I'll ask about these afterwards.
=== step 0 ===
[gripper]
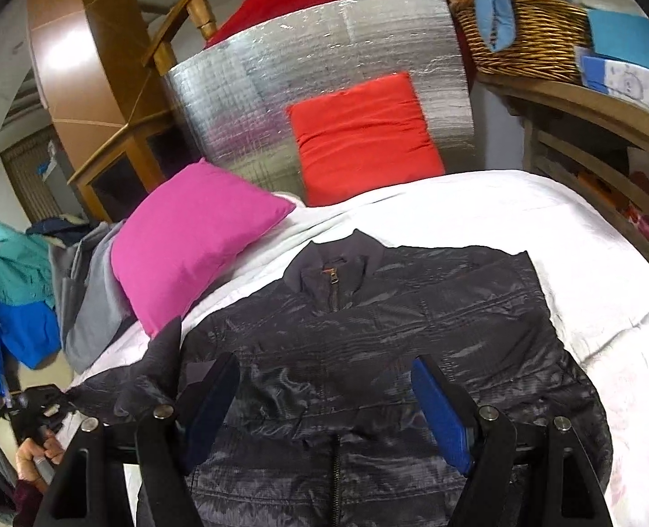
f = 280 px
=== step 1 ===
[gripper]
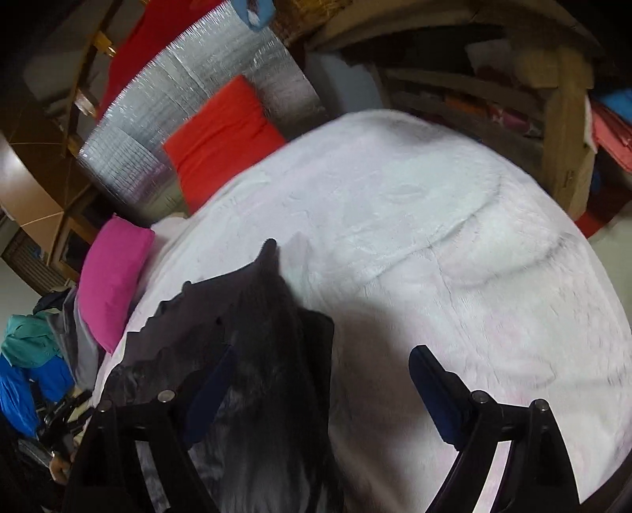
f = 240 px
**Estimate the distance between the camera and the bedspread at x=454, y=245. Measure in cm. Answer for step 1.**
Depth: 17.3 centimetres.

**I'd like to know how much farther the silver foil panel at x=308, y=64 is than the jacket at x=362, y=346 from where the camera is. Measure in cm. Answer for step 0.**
44.6 centimetres behind.

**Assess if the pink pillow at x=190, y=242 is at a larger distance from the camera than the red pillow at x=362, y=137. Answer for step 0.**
no

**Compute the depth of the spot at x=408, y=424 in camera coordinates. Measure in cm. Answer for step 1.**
Maybe 12.1 centimetres.

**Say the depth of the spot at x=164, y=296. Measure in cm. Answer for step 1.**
Approximately 43.2 centimetres.

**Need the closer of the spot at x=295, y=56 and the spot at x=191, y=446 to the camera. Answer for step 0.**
The spot at x=191, y=446 is in front.

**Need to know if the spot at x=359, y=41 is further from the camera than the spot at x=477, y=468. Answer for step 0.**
yes

